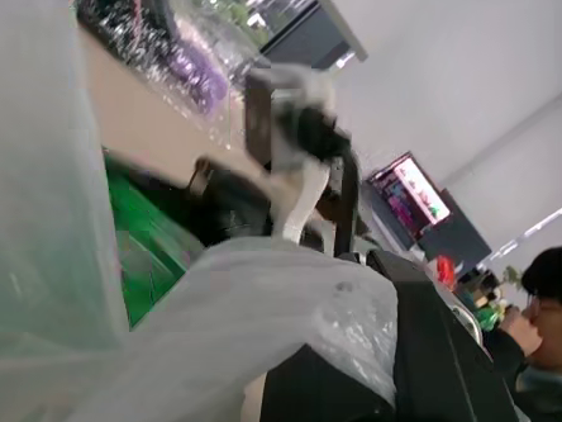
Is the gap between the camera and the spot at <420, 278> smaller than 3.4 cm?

No

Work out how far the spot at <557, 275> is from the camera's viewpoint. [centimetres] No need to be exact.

94

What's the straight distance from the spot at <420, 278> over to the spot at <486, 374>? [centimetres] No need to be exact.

2

